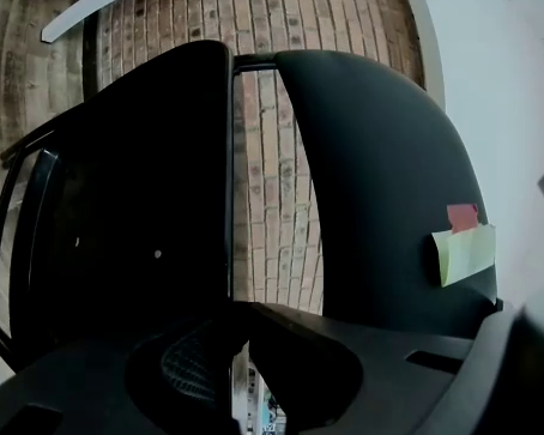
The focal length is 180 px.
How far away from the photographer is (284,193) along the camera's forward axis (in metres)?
0.667

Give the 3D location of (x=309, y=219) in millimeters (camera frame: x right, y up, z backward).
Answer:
(149, -9, -717)

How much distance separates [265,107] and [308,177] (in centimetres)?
28.6

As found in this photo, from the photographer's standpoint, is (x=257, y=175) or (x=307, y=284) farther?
(x=307, y=284)

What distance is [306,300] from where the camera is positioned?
0.887 meters

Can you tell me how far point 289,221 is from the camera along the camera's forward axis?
0.710 metres

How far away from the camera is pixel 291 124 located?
0.578m

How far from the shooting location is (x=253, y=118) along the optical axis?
0.558 m

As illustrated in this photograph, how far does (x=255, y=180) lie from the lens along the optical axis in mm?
638

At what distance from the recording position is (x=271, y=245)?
74.5 centimetres

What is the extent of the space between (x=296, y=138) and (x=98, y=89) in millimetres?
814

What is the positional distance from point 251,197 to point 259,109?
30.7cm

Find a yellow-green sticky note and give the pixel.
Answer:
[464,254]

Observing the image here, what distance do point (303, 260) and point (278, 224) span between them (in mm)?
210

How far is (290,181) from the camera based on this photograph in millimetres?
652

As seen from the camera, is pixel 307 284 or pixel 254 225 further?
pixel 307 284

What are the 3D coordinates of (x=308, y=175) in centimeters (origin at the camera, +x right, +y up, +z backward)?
(13.3, 15.0, -65.0)
